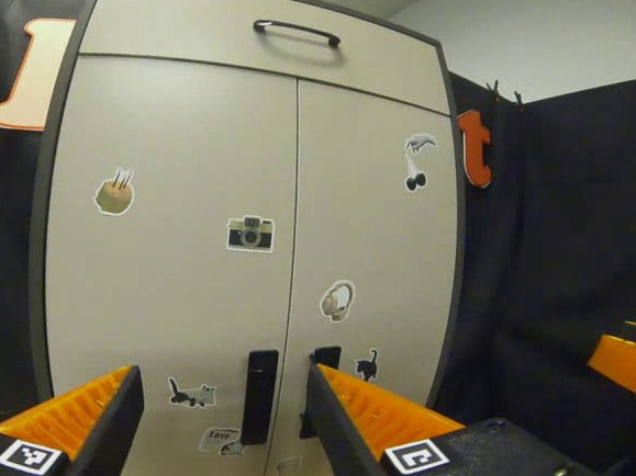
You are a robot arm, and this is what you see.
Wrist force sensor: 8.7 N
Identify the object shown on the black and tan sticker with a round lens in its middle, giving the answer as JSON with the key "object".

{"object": "camera"}

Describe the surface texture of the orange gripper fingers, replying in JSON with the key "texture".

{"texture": "ridged"}

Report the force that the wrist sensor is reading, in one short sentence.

The wrist force sensor reads 8.7 N.

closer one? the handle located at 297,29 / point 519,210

the handle located at 297,29

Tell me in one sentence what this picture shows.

A gripper with orange fingers is in front of a pale two-door cabinet with a drawer on top and various stickers on its doors, with dark fabric hanging beside it.

